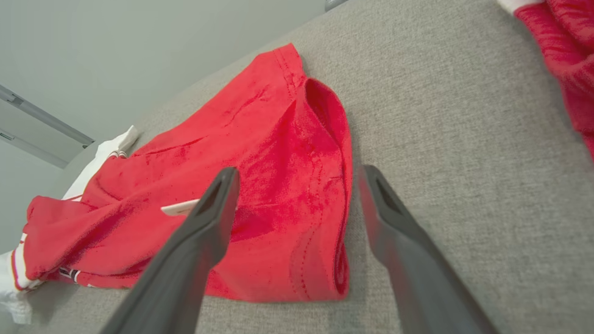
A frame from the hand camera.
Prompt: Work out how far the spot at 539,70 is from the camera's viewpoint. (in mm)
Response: 125 mm

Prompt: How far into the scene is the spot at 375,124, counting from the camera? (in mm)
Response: 159 mm

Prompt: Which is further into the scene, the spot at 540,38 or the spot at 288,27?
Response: The spot at 288,27

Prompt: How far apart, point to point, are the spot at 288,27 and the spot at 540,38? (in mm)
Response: 565 mm

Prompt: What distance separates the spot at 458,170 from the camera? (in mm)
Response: 124 mm

